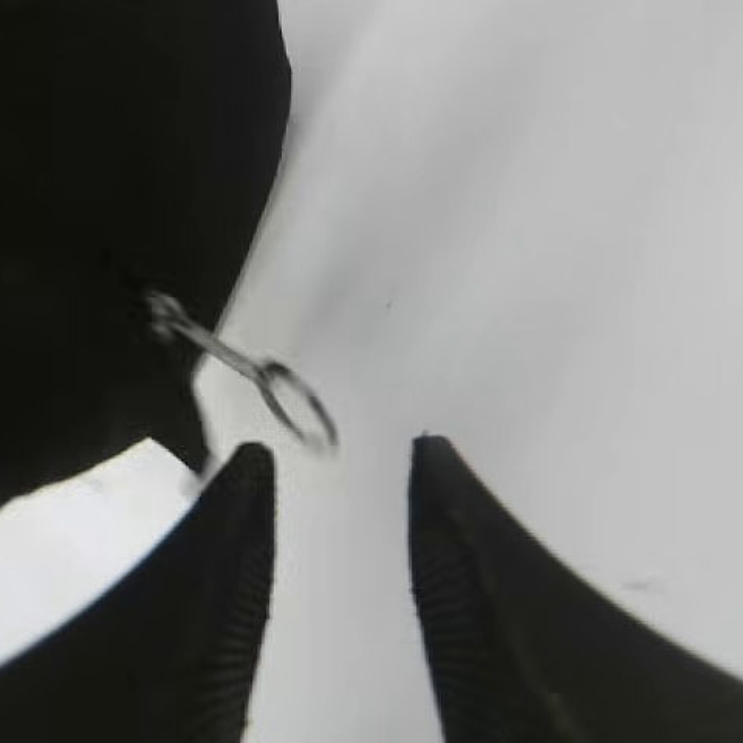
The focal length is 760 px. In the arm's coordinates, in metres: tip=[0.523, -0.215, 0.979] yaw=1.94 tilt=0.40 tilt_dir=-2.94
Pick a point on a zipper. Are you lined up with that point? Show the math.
Zipper: at (242, 369)
Where the gripper would land: (304, 388)
Offset right in the picture ≈ -0.025 m
Offset up in the picture ≈ 0.008 m
Picture right, in the arm's axes = (cos(yaw), sin(yaw)) = (cos(1.94), sin(1.94)) = (-0.361, 0.933)
Picture up, in the arm's axes = (-sin(yaw), cos(yaw)) = (-0.933, -0.361)
Move = offset right * picture right + offset up * picture up = -0.025 * (-0.361, 0.933) + 0.008 * (-0.933, -0.361) = (0.002, -0.026) m
Goal = tip + move = (0.523, -0.215) + (0.002, -0.026) = (0.525, -0.241) m
Distance to move = sqrt(0.002^2 + (-0.026)^2) = 0.026 m
Lined up (within 0.02 m)? 0.026 >= 0.02, so no
